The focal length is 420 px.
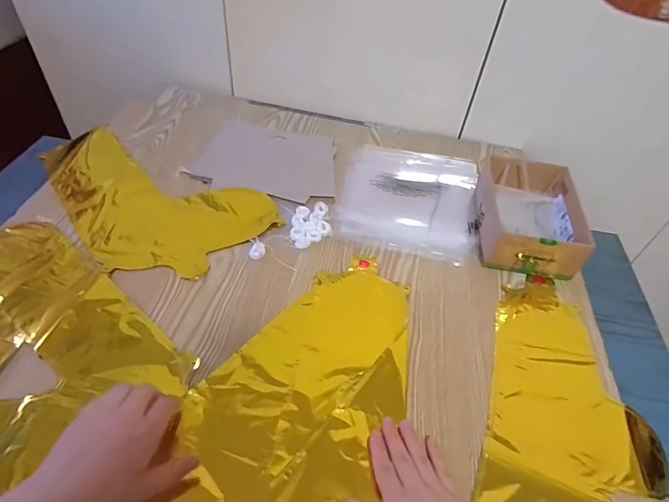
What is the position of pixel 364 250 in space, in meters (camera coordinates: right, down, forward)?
(0.043, -0.001, 0.603)

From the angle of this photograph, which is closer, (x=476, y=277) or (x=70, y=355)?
(x=70, y=355)

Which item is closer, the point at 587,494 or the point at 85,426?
the point at 85,426

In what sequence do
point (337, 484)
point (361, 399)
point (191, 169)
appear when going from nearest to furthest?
point (337, 484) < point (361, 399) < point (191, 169)

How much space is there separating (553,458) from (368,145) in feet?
1.835

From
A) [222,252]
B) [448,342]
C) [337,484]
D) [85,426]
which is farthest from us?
[222,252]

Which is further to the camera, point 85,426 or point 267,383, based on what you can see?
point 267,383

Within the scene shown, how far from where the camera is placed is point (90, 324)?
0.480 m

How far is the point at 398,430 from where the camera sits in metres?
0.426

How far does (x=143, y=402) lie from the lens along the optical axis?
1.206ft

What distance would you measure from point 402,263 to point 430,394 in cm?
19.2

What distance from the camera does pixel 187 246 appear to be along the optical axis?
1.888 feet

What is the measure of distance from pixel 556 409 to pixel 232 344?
1.186 feet

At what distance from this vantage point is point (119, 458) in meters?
0.326

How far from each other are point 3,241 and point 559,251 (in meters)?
0.736

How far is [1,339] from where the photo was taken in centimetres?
45.8

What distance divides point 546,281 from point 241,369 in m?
0.428

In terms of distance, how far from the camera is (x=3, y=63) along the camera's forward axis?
89.2cm

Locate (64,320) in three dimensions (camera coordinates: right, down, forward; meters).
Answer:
(-0.306, 0.079, 0.478)

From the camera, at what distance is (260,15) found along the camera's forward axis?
771mm

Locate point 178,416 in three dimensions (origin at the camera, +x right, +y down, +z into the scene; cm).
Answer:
(-15.5, 16.4, 42.0)

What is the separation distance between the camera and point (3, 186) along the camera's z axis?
2.177 feet

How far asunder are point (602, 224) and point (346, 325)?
70.9 centimetres
